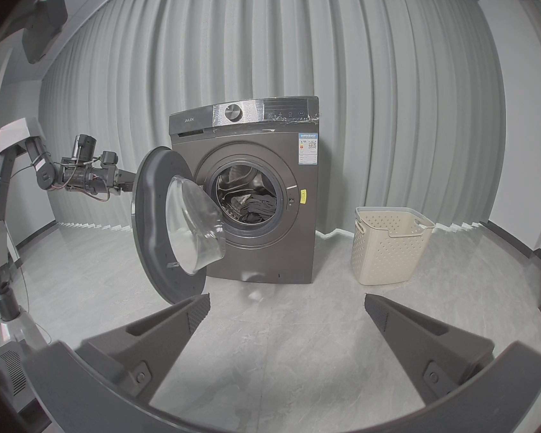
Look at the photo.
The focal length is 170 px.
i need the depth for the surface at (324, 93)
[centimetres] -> 86.3 centimetres
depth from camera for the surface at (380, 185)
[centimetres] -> 106.0 centimetres
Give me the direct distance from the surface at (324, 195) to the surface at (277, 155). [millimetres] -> 667 millimetres
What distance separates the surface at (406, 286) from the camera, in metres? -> 0.684 metres
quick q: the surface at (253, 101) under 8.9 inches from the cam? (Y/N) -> N
